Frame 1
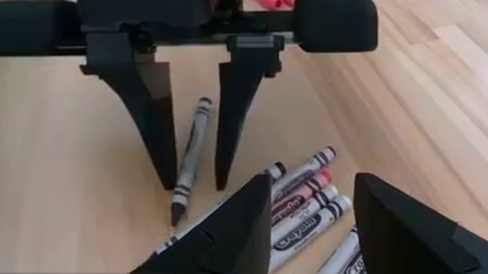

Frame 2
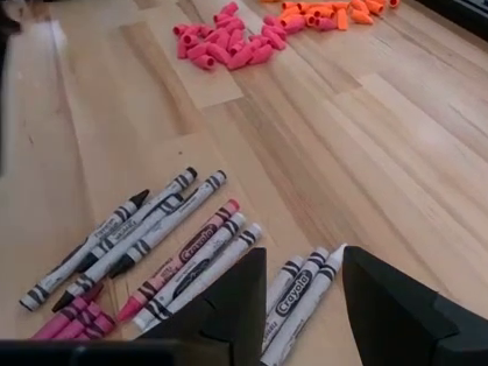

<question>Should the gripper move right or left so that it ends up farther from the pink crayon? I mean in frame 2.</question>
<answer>right</answer>
